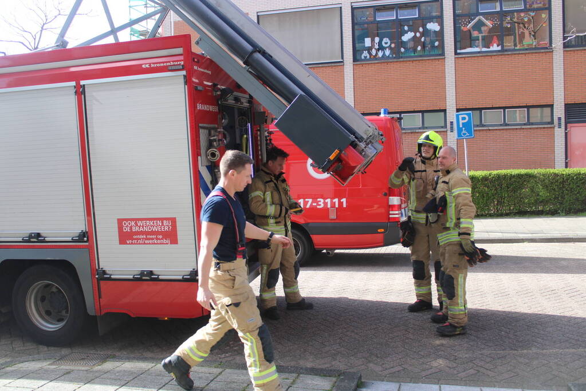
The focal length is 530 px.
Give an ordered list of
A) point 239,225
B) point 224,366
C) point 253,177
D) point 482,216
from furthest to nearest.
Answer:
point 482,216 → point 253,177 → point 224,366 → point 239,225

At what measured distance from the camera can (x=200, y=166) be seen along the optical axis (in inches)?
191

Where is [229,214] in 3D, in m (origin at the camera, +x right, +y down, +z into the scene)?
(-0.44, 0.13, 3.77)

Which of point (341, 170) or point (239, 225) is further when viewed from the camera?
point (341, 170)

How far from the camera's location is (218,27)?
4.95 metres

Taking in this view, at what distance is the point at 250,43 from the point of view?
4.92 metres

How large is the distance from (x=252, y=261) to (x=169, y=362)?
230 cm

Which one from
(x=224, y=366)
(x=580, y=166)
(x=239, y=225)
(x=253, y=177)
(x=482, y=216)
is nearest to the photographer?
(x=239, y=225)

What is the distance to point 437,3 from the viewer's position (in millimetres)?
19688

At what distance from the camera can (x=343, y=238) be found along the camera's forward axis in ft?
29.0

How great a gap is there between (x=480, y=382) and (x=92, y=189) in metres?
3.84

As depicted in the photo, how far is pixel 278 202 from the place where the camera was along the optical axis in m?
6.15

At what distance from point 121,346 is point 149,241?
4.36ft

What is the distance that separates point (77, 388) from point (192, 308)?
3.95 ft

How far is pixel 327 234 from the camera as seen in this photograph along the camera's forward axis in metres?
8.91

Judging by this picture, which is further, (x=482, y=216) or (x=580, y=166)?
(x=580, y=166)

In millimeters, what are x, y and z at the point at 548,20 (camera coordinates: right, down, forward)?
(9258, -6331, 19375)

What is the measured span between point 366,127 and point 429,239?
1.92 meters

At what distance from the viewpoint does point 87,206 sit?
5.11 metres

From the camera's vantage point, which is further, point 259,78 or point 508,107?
point 508,107

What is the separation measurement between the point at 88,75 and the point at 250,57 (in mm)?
1540

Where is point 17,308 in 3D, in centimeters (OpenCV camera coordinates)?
(-286, 117, 554)

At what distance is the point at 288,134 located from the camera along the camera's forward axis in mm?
4668
